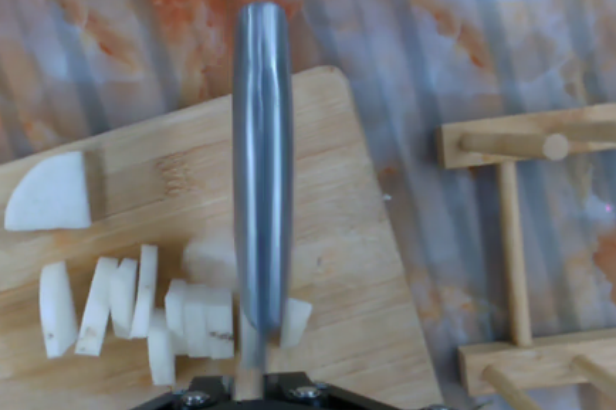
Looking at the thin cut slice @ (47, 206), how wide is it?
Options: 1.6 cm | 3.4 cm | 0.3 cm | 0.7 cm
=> 3.4 cm
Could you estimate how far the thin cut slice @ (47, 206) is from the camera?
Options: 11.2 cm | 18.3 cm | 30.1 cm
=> 30.1 cm
